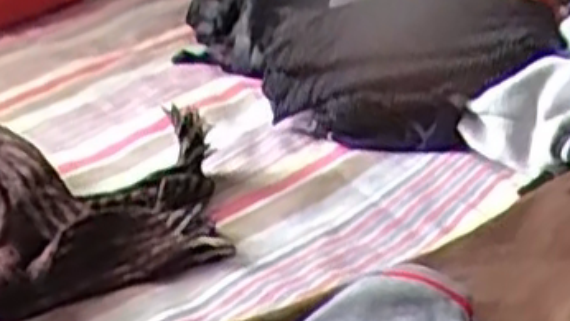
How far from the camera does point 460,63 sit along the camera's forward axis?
46.18 inches

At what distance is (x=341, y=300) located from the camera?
2.257 feet

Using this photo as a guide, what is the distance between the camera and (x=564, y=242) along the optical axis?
81.6 centimetres

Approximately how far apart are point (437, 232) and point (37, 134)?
461 millimetres

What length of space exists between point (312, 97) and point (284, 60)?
5.9 centimetres

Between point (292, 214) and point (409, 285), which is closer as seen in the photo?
point (409, 285)

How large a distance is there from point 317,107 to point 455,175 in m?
0.162

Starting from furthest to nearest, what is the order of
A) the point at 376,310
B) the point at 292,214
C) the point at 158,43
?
the point at 158,43, the point at 292,214, the point at 376,310

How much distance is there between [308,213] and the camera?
910 mm

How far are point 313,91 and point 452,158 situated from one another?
0.161 metres

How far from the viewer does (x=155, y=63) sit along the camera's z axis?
48.98 inches

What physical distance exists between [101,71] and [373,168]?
427 millimetres

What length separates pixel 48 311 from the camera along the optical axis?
757 mm

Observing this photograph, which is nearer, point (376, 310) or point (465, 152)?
point (376, 310)

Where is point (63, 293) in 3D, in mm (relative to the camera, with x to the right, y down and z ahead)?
(-178, 108, 784)

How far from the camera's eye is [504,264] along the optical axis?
798 mm

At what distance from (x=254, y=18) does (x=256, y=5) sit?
0.240 feet

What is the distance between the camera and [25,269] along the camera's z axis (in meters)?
0.767

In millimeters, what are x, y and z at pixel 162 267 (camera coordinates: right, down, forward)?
(-102, 89, 807)

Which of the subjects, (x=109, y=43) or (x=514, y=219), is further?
(x=109, y=43)

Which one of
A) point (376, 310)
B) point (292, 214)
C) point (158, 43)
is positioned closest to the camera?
point (376, 310)

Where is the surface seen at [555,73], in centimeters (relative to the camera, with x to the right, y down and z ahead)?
(27.0, -8.7, 94.8)

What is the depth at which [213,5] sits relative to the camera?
1315 millimetres
